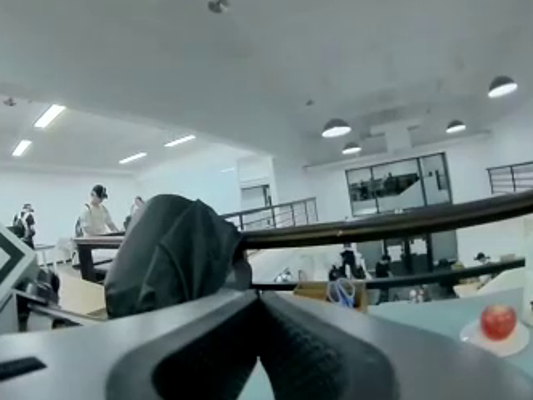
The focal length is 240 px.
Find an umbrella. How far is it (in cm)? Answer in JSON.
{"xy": [174, 254], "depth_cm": 19.4}
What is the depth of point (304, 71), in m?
3.96
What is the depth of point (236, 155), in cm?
561.9
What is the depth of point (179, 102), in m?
2.93
